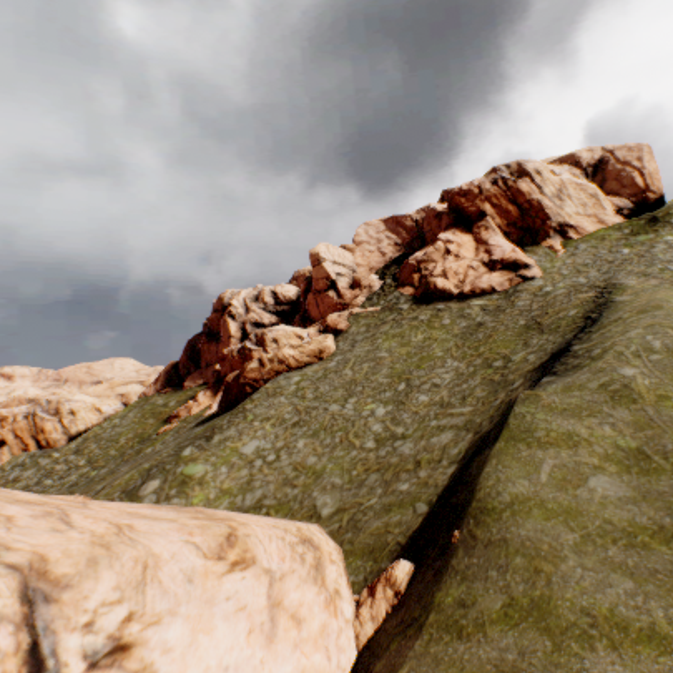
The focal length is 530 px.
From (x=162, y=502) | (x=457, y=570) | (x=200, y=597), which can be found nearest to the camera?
(x=200, y=597)

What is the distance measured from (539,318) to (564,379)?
63.7 ft

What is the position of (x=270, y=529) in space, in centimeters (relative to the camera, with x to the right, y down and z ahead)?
(-176, 538, 1554)

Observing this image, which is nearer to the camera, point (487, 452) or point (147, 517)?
point (147, 517)

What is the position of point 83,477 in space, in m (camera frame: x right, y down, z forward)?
(-22.55, 12.73, 52.33)

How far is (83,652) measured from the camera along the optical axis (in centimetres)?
997

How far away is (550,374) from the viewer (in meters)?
23.5

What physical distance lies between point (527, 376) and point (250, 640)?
20.8 metres

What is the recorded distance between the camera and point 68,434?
226 ft

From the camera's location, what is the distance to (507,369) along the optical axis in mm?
33561

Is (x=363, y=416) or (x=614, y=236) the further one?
(x=614, y=236)

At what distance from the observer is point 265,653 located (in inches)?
503

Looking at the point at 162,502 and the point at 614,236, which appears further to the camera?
the point at 614,236

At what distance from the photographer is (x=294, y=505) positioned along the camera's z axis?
29529 millimetres

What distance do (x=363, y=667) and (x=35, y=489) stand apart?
5045 cm

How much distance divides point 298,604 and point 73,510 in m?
5.95

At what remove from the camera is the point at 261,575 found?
552 inches

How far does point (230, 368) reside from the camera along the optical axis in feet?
188

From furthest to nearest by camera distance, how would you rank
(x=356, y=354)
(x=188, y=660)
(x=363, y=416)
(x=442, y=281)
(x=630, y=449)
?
1. (x=442, y=281)
2. (x=356, y=354)
3. (x=363, y=416)
4. (x=630, y=449)
5. (x=188, y=660)

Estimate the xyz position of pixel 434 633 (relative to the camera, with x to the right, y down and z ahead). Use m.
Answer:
(2.36, 6.93, 12.56)

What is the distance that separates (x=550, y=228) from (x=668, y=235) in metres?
11.6

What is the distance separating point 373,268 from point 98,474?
117ft

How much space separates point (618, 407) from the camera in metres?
17.8
